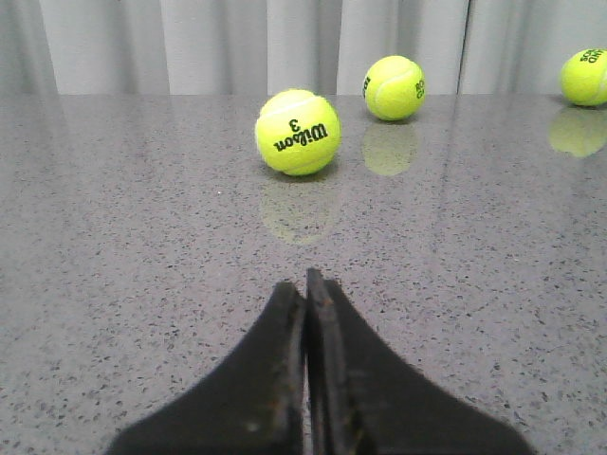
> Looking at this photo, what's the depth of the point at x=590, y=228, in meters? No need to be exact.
0.31 m.
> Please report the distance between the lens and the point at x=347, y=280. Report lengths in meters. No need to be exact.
0.26 m.
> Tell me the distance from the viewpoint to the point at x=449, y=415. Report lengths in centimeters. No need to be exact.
6 cm.
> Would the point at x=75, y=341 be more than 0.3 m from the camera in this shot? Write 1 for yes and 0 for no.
0
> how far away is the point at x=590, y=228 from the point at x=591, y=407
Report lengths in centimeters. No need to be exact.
16 cm.
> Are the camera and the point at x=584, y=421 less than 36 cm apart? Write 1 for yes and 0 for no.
1
